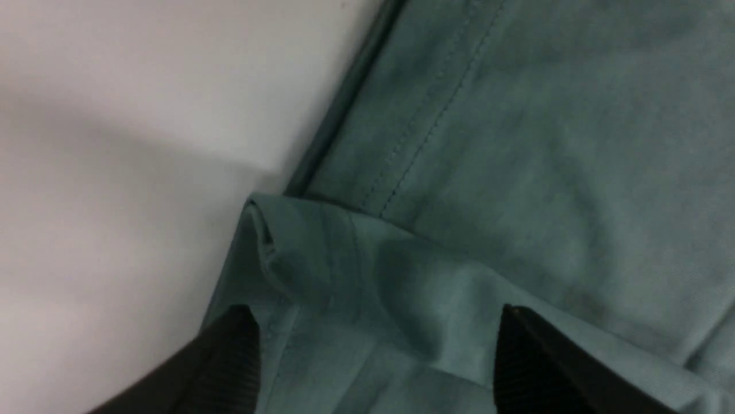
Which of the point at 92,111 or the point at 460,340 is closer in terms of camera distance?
the point at 92,111

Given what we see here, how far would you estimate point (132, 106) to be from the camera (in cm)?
12.0

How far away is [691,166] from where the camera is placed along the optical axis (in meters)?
0.152

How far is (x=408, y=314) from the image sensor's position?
0.475ft

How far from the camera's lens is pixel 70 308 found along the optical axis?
132mm

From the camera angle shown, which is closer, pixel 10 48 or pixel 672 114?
pixel 10 48

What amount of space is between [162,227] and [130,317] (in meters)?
0.026

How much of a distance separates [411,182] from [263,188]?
3.8 centimetres

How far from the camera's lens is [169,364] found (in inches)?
3.50

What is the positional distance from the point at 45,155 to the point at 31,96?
0.53 inches

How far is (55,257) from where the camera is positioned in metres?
0.127

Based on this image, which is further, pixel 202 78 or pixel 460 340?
pixel 460 340

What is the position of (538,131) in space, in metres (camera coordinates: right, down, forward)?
(0.045, -0.022, 0.140)

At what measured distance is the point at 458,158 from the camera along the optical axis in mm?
137

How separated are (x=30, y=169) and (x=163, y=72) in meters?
0.038

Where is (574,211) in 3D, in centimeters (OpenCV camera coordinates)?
(5.9, -0.1, 14.9)

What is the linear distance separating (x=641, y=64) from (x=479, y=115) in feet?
0.152

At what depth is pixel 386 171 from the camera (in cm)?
13.4

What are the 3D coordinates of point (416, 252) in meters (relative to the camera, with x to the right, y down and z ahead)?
(0.013, 0.011, 0.142)

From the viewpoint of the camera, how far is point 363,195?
0.136 meters

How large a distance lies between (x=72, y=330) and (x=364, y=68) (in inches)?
3.92
